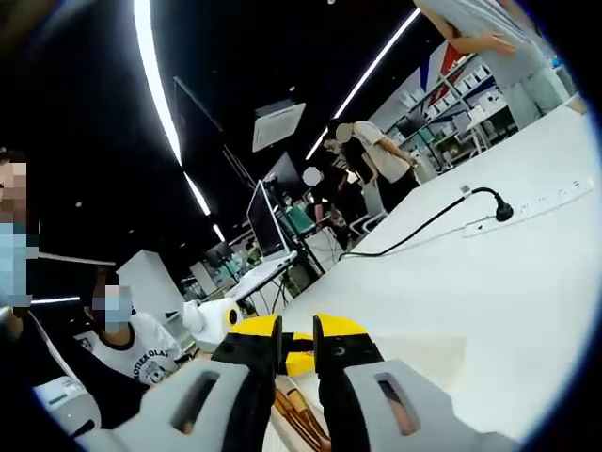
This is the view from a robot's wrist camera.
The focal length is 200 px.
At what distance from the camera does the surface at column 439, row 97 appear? 2.818 metres.
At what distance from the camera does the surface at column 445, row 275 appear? 0.179 metres.
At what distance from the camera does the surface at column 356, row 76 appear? 2.850 metres.
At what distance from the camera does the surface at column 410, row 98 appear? 3.438 metres.
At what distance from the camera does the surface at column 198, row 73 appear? 1.474 metres.
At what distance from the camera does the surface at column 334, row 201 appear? 2.499 metres.
